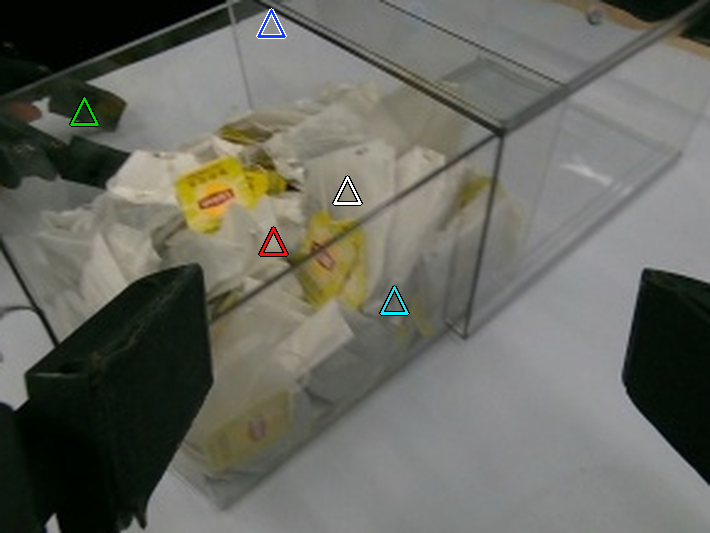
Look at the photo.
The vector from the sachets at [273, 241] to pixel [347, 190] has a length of 4 centimeters.
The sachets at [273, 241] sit 18 centimeters from the camera.
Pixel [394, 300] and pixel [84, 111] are 15 centimeters apart.
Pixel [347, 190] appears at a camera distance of 20 centimeters.
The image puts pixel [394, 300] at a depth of 19 centimeters.
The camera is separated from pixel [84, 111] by 22 centimeters.
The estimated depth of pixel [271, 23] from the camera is 22 centimeters.
